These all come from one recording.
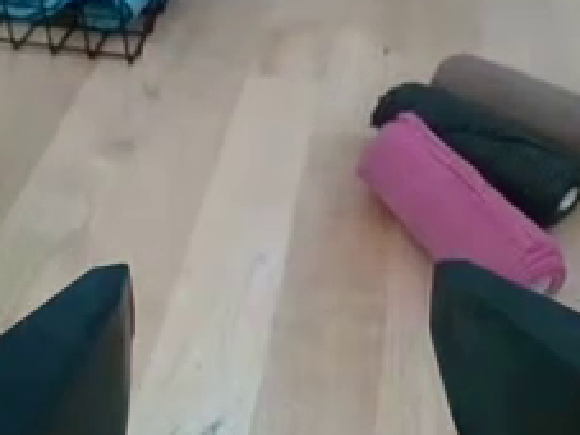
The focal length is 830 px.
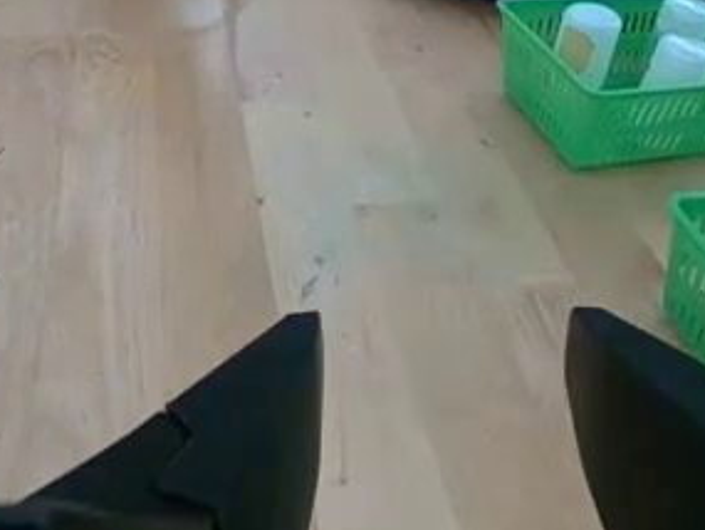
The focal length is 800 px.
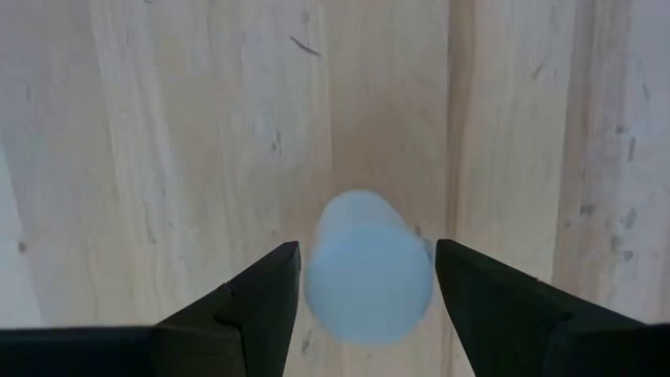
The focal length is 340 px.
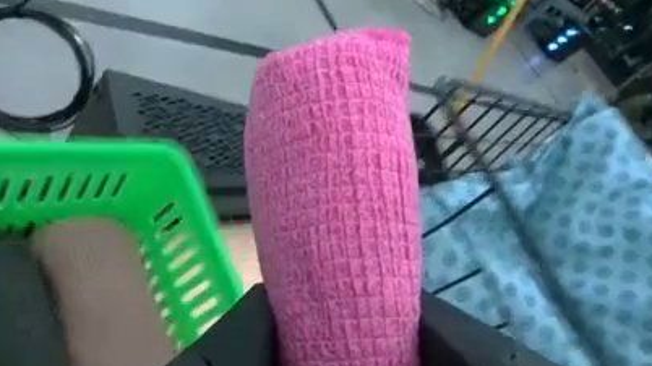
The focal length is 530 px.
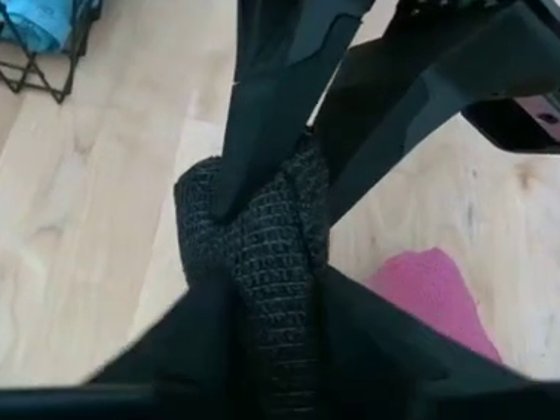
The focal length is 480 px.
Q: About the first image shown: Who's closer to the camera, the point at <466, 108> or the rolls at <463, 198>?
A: the rolls at <463, 198>
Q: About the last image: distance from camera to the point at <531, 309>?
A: approximately 271 mm
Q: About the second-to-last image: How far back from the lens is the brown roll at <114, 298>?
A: approximately 177 mm
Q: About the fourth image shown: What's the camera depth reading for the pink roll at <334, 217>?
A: approximately 86 mm
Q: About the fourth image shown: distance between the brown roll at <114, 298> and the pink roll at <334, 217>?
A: approximately 123 mm
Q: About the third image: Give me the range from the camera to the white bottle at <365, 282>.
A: approximately 82 mm
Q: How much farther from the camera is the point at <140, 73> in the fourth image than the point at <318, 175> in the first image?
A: 1145 mm
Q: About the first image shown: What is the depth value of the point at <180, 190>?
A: approximately 418 mm
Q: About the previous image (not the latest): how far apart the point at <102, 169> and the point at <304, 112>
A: approximately 117 mm
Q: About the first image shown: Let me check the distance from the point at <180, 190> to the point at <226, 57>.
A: approximately 125 mm
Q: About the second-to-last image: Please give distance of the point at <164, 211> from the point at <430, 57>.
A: approximately 3485 mm
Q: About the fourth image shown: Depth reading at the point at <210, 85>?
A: approximately 1784 mm
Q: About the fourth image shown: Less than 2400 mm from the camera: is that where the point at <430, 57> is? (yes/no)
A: no
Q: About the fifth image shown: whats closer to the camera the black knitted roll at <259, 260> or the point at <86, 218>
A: the black knitted roll at <259, 260>
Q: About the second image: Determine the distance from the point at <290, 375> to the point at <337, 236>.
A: approximately 297 mm
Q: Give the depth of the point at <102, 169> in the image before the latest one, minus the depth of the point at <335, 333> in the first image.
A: -181 mm
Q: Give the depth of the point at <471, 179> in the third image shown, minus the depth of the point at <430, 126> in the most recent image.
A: 27 mm
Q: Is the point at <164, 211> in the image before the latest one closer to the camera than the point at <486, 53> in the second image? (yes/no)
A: yes
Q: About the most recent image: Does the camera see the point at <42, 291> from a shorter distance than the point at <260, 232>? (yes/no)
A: no
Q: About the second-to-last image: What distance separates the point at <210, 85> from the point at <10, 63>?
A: approximately 658 mm
